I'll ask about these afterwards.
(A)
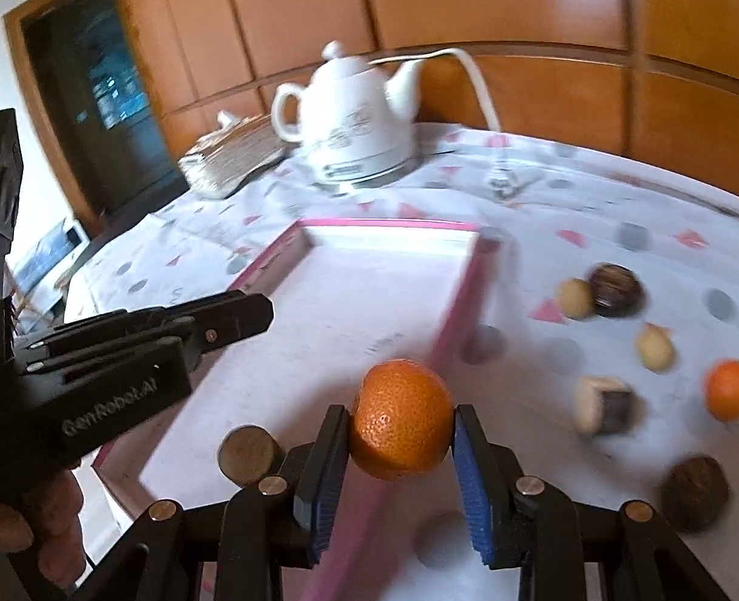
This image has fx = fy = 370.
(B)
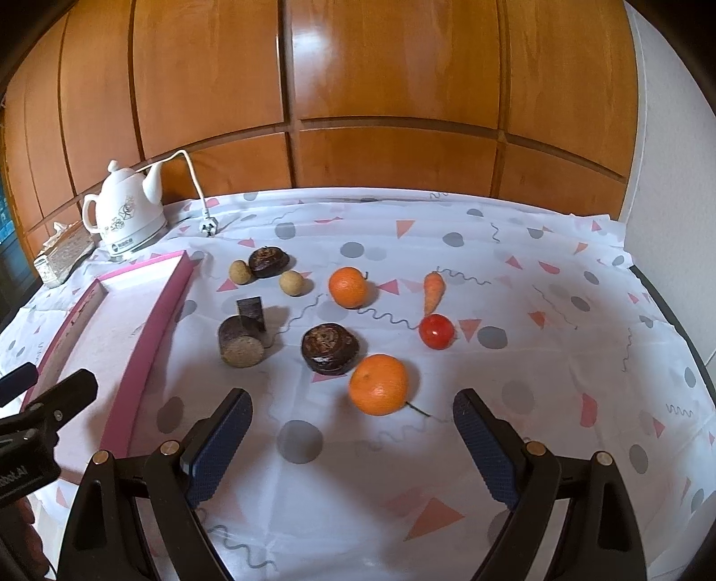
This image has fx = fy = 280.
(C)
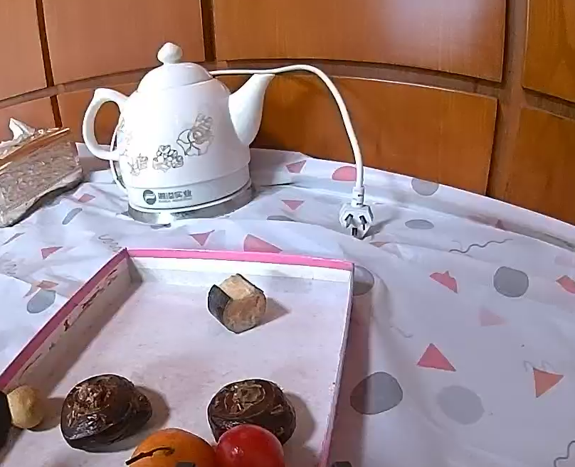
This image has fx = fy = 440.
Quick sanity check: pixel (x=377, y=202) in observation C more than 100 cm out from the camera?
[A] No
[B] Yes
A
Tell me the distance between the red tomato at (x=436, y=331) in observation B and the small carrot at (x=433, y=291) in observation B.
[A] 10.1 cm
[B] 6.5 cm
B
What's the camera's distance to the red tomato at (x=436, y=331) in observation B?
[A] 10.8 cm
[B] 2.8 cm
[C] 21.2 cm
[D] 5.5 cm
C
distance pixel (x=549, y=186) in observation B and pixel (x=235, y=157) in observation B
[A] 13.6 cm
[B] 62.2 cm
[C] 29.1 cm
B
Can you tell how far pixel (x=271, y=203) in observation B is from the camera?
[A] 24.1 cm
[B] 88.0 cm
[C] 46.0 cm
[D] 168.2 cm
C
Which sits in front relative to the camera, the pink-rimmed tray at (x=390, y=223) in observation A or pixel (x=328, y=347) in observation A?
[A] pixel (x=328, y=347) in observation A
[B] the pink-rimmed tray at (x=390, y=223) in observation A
A
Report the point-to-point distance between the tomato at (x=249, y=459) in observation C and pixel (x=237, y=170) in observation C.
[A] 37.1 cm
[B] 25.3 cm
A
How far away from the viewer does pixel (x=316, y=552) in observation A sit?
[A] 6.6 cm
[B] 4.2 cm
A
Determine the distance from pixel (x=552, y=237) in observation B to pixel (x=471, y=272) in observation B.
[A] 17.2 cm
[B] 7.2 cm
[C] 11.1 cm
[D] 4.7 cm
A
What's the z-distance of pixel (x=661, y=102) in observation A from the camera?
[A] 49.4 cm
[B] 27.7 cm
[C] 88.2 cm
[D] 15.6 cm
B
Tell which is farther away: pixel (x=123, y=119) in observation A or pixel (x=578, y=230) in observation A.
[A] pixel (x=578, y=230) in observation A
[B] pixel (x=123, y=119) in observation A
B
